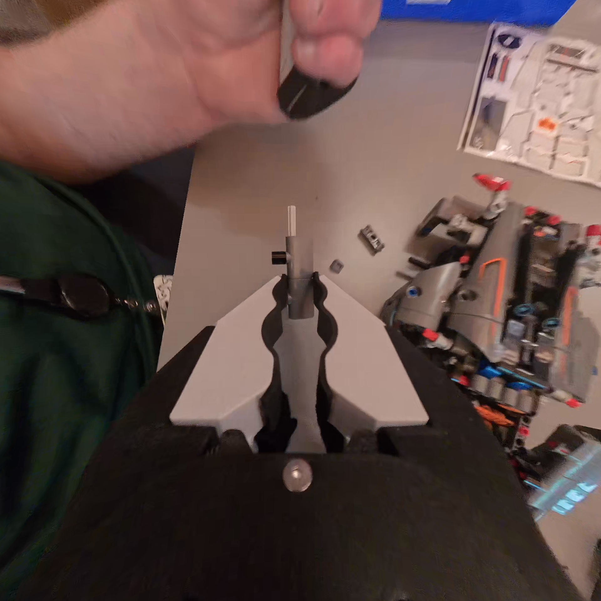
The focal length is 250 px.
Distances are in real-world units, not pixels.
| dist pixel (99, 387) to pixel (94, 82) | 7.7 inches |
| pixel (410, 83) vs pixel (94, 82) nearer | pixel (94, 82) |
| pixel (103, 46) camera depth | 5.9 inches |
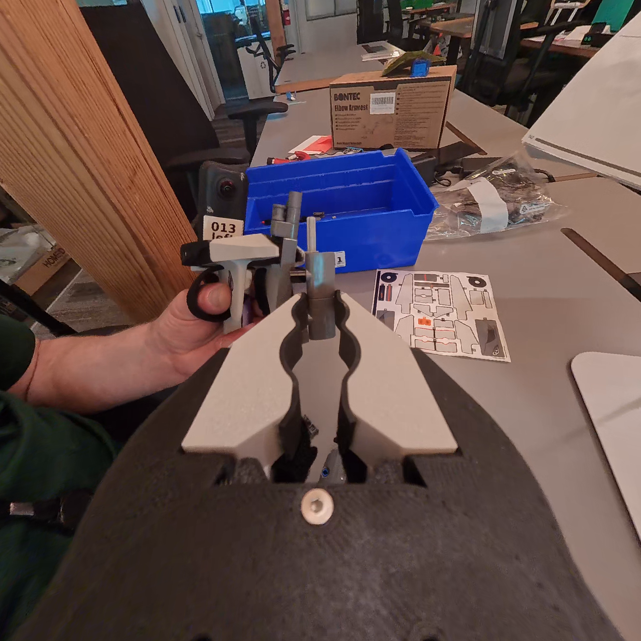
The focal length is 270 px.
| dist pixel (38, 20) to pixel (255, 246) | 18.9 inches |
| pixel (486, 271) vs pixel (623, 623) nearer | pixel (623, 623) |
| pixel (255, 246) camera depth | 6.2 inches |
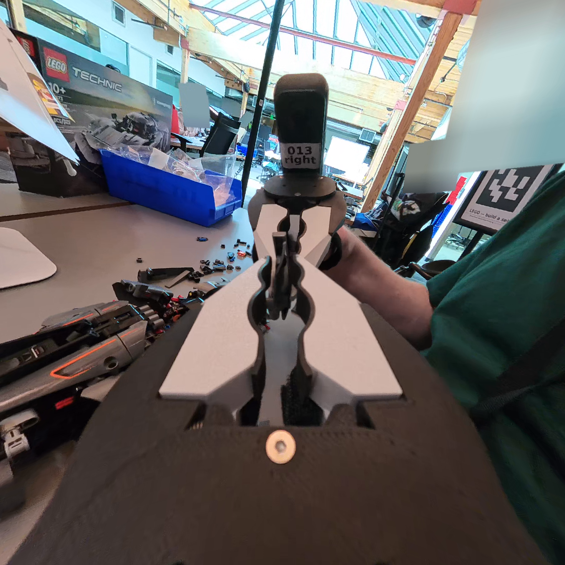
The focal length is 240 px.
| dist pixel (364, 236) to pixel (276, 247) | 80.1 inches |
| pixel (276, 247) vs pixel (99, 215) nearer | pixel (276, 247) |
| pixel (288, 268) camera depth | 5.9 inches |
